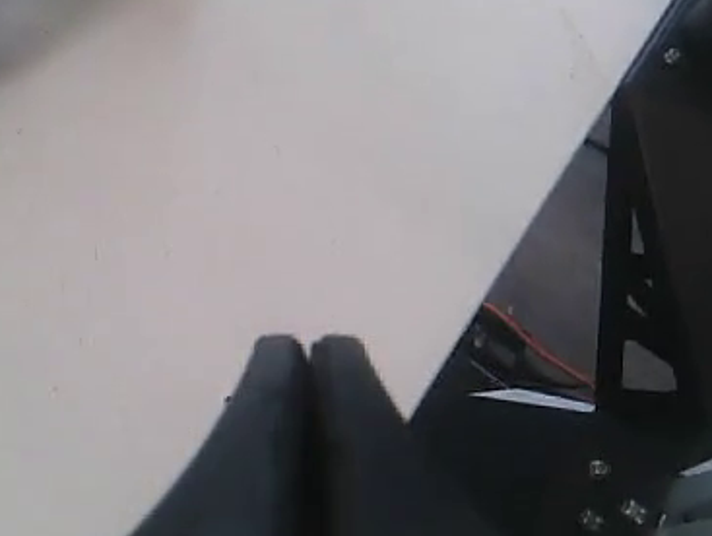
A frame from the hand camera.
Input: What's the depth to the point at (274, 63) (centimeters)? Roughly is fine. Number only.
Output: 54
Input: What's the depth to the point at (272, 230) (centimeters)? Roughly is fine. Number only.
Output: 51
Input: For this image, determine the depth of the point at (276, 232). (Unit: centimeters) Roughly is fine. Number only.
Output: 51
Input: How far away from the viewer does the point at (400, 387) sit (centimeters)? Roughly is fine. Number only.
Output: 49
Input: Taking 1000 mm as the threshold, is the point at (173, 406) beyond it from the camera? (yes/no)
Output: No
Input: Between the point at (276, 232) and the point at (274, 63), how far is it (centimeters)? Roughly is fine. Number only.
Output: 11
